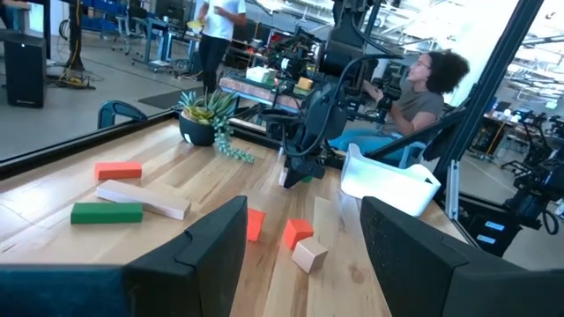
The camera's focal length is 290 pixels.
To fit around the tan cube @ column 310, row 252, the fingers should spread 0.045 m.
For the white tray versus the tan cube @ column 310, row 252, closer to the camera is the tan cube.
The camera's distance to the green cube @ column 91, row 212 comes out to 0.334 m.
